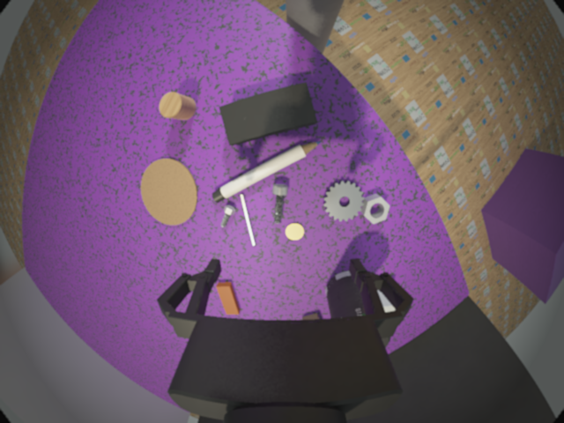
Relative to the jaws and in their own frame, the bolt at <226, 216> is 76 mm left, 6 mm up and 107 mm forward.
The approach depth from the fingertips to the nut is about 103 mm.
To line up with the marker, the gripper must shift left.
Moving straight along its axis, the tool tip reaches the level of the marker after 99 mm.
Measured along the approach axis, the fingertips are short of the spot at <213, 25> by 113 mm.
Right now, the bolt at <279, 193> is 103 mm from the gripper tips.
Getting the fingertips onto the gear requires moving 70 mm right, 39 mm up and 104 mm forward.
